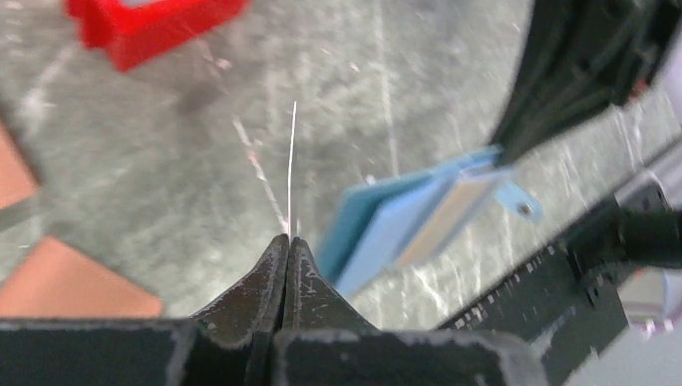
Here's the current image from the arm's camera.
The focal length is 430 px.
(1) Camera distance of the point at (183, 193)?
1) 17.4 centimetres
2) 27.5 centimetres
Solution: 2) 27.5 centimetres
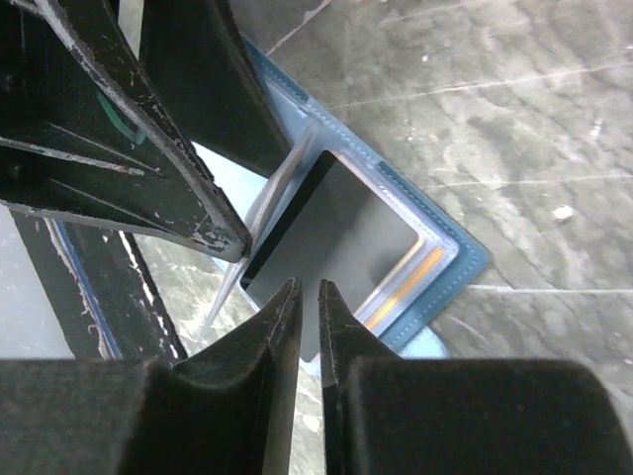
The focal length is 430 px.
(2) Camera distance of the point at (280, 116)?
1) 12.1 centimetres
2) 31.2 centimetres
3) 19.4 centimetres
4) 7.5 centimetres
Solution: 3) 19.4 centimetres
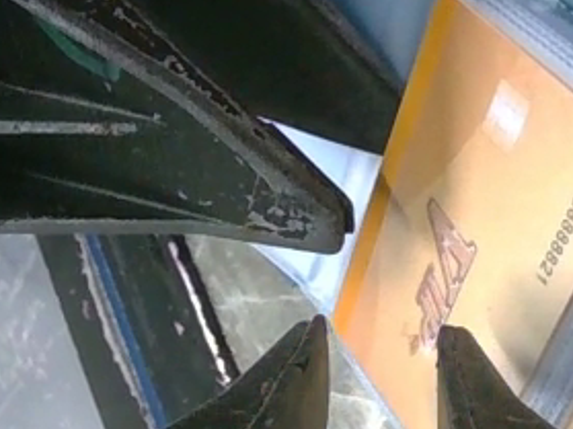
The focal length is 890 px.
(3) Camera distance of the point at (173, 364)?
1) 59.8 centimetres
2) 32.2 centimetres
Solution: 2) 32.2 centimetres
